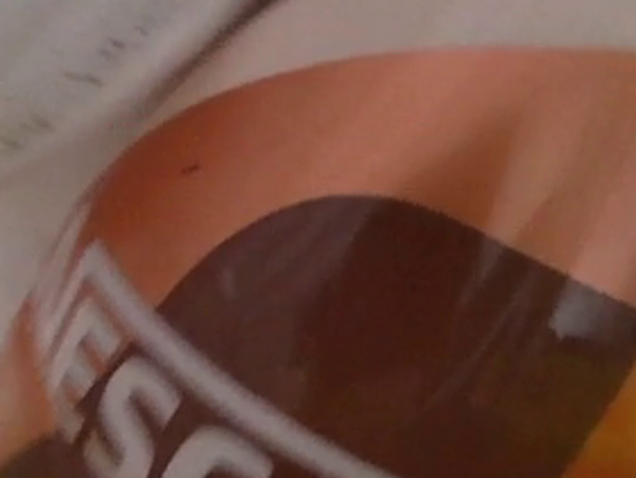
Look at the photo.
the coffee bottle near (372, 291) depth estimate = 0.059 m
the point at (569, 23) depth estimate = 0.061 m
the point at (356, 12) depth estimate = 0.063 m
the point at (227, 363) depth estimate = 0.059 m
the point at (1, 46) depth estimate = 0.065 m
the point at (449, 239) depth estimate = 0.059 m
